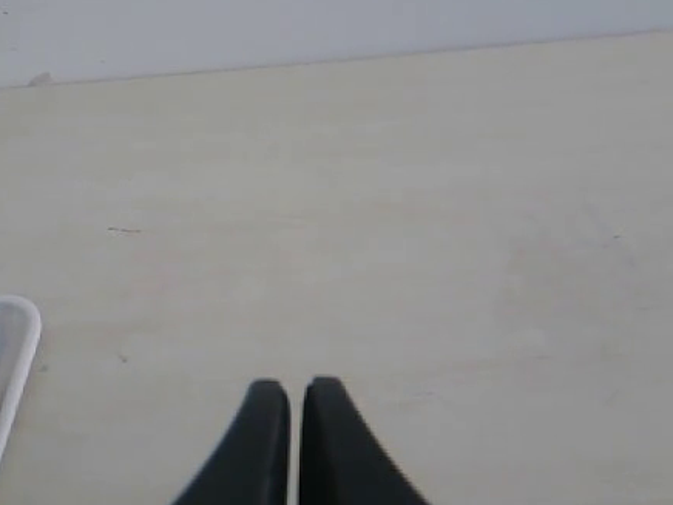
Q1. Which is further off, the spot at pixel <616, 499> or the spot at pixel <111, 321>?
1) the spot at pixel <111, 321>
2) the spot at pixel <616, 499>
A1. 1)

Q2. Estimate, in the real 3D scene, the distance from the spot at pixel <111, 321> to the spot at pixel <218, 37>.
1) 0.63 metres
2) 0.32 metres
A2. 2)

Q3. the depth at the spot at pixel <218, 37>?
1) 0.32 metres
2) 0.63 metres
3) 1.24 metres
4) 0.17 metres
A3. 2)

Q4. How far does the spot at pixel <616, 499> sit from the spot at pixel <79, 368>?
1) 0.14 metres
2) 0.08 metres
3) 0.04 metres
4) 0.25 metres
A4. 4)

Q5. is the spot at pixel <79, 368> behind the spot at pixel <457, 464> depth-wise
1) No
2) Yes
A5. 2)

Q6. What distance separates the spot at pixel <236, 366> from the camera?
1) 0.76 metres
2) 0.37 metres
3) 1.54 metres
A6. 2)

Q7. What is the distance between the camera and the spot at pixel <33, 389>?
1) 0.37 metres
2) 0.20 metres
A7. 1)

